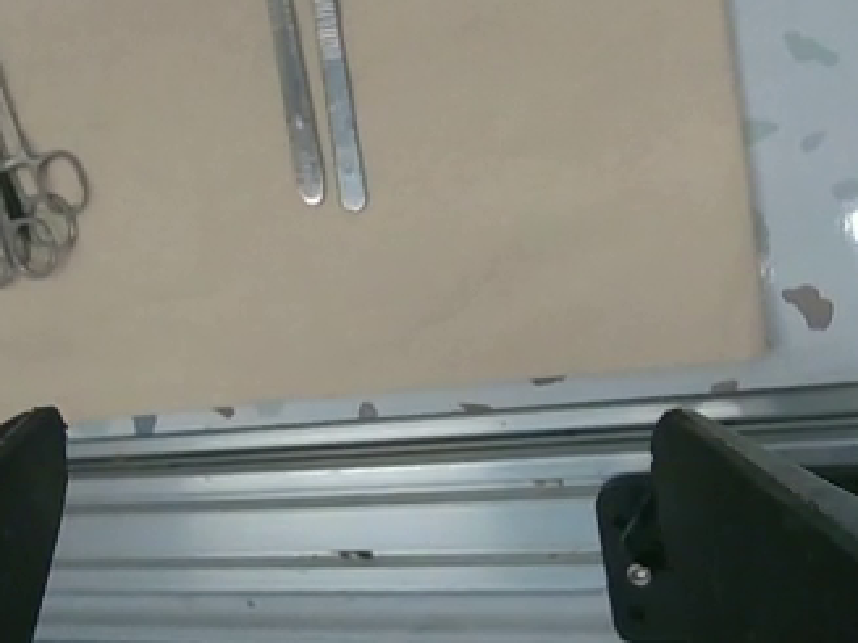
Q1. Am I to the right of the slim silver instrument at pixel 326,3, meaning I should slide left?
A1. Yes

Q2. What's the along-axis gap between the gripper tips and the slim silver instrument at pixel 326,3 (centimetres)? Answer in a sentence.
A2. Looking down the gripper's axis, the fingertips are behind the slim silver instrument at pixel 326,3 by 25.9 cm.

